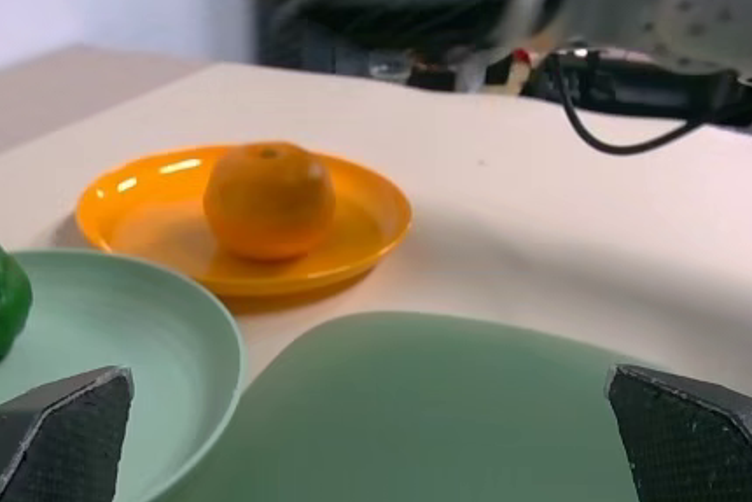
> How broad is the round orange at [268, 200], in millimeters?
72 mm
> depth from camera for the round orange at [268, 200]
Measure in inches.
14.0 in
